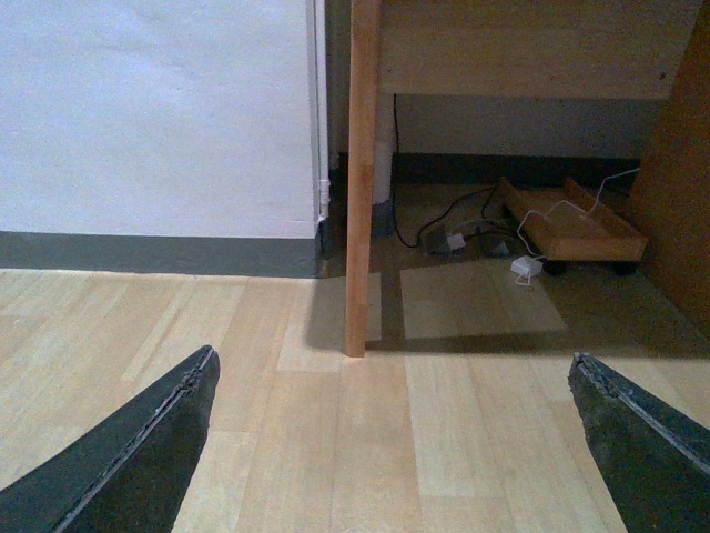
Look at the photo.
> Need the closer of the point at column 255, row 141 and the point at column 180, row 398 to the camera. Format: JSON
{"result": "point at column 180, row 398"}
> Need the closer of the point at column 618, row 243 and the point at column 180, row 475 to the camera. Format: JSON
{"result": "point at column 180, row 475"}
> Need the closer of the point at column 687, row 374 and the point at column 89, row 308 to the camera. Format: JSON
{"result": "point at column 687, row 374"}
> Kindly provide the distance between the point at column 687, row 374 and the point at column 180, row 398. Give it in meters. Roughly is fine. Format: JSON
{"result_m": 1.03}
